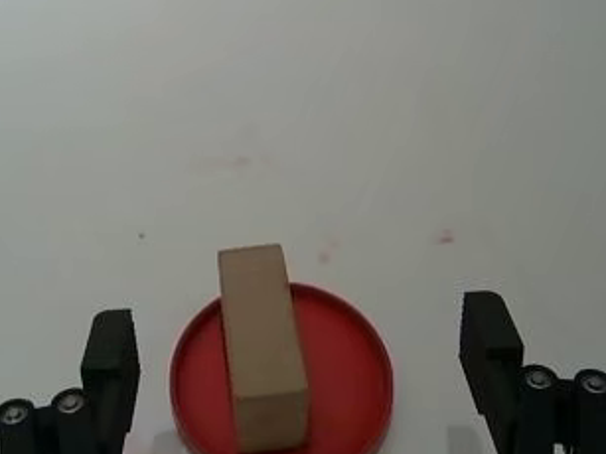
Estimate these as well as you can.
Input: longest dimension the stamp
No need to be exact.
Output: That's around 59 millimeters.
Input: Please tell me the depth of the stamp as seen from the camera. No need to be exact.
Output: Looks like 207 millimeters.
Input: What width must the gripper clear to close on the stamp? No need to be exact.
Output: I'd say 19 millimeters.
